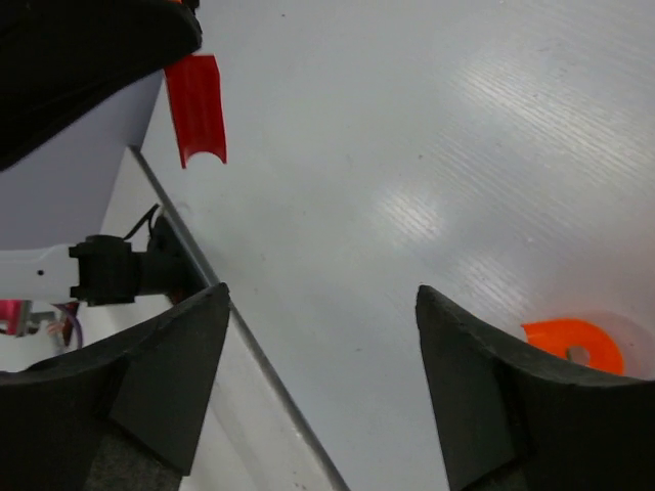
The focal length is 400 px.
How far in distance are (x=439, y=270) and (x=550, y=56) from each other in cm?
16.5

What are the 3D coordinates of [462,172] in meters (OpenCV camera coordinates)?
(0.096, -0.054, 0.304)

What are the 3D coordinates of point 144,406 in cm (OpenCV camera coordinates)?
(-4.2, 3.6, 8.7)

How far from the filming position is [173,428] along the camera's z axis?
0.331 feet

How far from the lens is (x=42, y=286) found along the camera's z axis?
438 millimetres

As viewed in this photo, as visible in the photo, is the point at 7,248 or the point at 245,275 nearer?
the point at 245,275

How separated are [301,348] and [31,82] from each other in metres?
0.35

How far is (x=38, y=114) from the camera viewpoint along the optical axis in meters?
0.11

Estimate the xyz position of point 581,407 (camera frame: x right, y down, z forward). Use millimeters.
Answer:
(30, 20, 48)

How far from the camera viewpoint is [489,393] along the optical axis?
77mm

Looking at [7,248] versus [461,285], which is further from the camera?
[7,248]

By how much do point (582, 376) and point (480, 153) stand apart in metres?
0.25

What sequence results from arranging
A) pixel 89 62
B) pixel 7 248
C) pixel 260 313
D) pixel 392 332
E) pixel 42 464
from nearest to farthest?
pixel 42 464 → pixel 89 62 → pixel 392 332 → pixel 260 313 → pixel 7 248

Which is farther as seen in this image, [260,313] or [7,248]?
[7,248]

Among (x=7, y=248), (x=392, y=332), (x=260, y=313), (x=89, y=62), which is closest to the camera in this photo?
(x=89, y=62)

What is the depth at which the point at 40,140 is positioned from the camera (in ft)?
0.38

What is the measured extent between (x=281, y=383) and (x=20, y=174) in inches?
23.06

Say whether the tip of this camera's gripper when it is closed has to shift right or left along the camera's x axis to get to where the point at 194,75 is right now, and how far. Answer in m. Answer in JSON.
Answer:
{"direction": "left", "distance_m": 0.036}

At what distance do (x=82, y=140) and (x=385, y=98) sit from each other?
0.59 m

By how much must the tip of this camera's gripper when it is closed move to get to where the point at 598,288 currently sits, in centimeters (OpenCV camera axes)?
(16.5, 0.9, 9.4)

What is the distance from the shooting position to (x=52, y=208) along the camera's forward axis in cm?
73.2

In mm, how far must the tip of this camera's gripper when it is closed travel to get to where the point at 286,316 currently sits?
298

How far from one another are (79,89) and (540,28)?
281 mm

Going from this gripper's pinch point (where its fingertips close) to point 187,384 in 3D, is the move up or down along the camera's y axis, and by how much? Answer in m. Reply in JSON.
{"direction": "down", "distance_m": 0.020}

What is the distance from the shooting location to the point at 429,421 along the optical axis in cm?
31.9

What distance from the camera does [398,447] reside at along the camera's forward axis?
1.106ft

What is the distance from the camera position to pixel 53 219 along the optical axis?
0.75m
